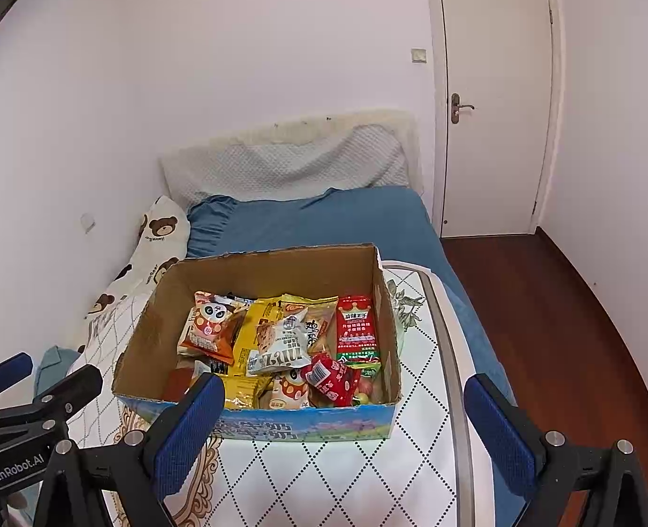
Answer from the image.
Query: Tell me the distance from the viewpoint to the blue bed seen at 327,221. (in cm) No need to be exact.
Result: 135 cm
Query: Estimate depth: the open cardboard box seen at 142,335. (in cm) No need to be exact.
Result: 34 cm
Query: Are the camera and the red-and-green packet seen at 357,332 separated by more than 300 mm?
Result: Yes
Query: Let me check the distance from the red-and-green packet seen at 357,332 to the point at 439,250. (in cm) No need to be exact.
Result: 83 cm
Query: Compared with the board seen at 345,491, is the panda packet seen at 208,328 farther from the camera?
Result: Yes
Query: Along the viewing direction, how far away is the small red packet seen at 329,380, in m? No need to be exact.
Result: 0.29 m
